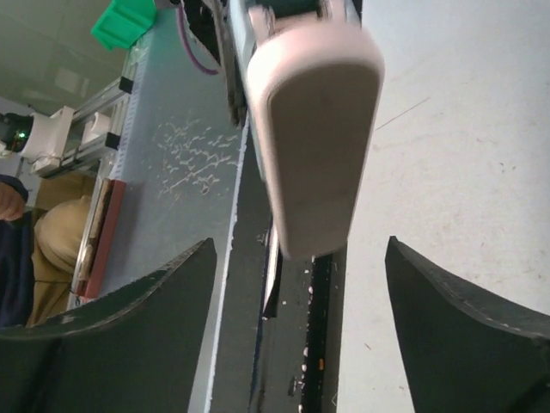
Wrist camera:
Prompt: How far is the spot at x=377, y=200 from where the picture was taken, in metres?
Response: 0.314 m.

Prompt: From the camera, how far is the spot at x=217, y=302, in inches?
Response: 16.6 in.

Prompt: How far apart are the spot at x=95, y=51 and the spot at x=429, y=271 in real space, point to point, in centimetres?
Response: 182.2 cm.

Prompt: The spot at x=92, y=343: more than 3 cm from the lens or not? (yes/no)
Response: Yes.

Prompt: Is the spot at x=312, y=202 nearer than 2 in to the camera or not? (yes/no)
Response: No.

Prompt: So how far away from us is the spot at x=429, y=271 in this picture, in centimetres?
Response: 10.4 cm.

